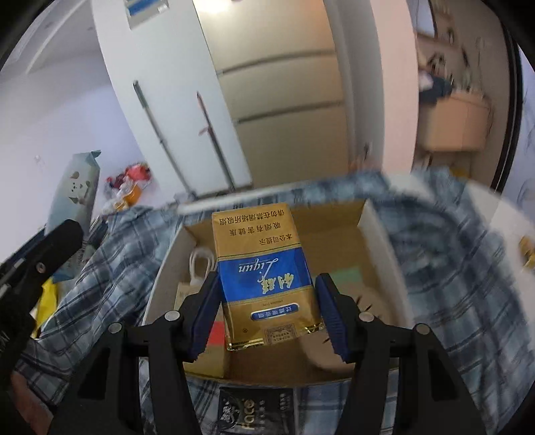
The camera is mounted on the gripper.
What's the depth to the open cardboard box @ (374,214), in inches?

It's roughly 8.0 in from the lens.

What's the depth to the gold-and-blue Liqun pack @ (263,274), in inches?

It's roughly 4.4 in from the lens.

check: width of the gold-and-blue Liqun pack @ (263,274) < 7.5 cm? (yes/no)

Yes

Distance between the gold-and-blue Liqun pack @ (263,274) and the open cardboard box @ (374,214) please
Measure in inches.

That's roughly 6.1 in.

